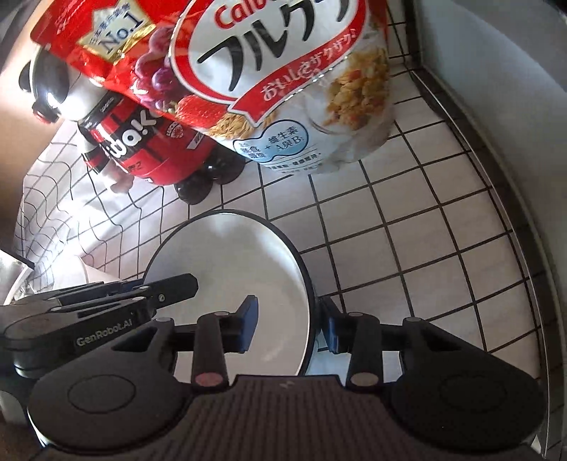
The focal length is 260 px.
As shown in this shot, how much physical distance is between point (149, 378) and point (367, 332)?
0.218ft

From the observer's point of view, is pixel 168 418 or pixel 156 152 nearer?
pixel 168 418

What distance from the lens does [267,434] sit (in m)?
0.040

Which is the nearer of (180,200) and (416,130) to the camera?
(416,130)

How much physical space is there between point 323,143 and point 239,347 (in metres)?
0.152

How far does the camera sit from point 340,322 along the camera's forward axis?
0.098 m

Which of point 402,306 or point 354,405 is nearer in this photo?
point 354,405

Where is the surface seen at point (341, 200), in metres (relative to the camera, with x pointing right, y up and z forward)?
(0.045, 0.032, 0.217)

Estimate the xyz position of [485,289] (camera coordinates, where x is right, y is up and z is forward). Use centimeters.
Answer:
(14.3, -3.6, 14.9)

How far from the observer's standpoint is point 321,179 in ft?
0.757

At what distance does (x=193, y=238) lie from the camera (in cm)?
17.6

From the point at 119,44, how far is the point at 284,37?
104 mm

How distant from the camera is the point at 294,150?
191 millimetres

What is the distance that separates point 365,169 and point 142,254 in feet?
0.919

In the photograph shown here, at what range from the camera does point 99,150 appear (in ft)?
0.628

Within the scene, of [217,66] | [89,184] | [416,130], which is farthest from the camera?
[89,184]

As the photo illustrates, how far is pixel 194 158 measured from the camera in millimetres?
219

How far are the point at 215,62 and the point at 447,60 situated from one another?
0.563 ft

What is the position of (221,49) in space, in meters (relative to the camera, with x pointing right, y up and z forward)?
(-0.039, 0.114, 0.125)

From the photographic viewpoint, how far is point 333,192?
222 millimetres

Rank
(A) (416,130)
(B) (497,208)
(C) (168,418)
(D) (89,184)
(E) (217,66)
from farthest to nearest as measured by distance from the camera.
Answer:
(D) (89,184) > (A) (416,130) > (B) (497,208) > (E) (217,66) > (C) (168,418)

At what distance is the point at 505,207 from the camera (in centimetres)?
13.5

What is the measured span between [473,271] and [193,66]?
23.3 cm
